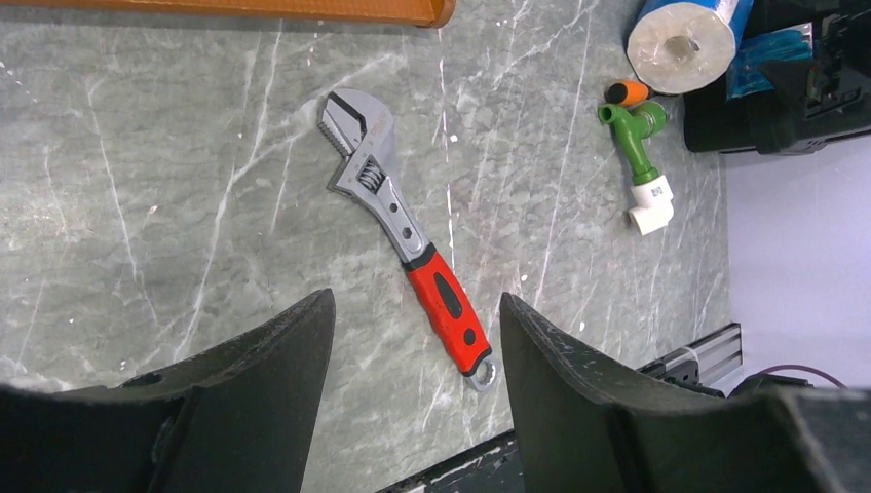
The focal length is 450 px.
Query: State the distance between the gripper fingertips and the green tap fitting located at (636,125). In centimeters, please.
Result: approximately 43.5 centimeters
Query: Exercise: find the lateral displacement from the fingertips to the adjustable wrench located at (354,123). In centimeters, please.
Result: 4.7 centimeters to the left
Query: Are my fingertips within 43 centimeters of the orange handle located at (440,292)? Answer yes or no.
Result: yes
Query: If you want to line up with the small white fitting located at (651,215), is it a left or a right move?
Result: right
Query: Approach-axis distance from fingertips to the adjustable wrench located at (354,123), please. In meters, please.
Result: approximately 0.162 meters
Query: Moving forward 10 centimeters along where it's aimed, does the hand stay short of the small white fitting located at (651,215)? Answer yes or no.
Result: yes
